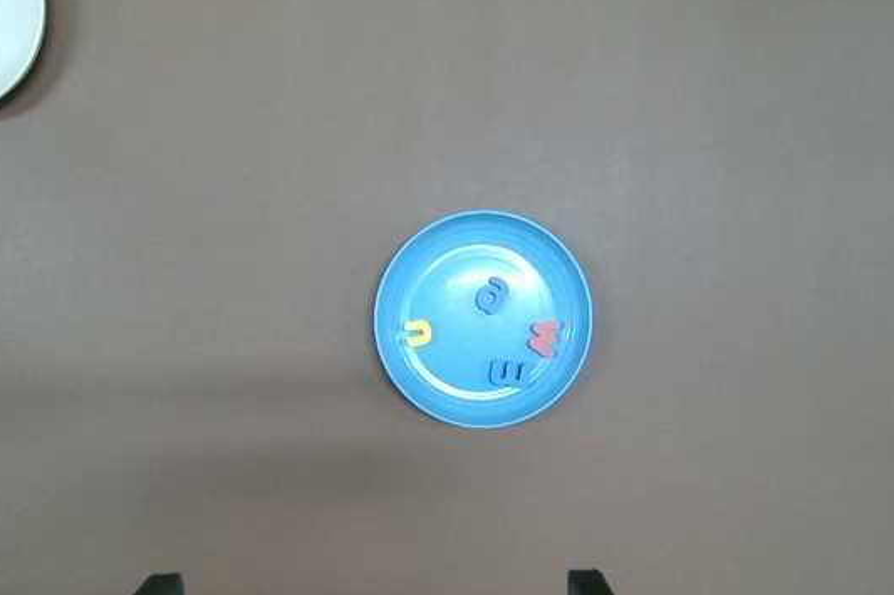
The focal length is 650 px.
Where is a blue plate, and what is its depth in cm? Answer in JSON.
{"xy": [482, 312], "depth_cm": 60.4}
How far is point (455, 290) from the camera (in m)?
0.603
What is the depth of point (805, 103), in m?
0.587
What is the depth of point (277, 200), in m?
0.607
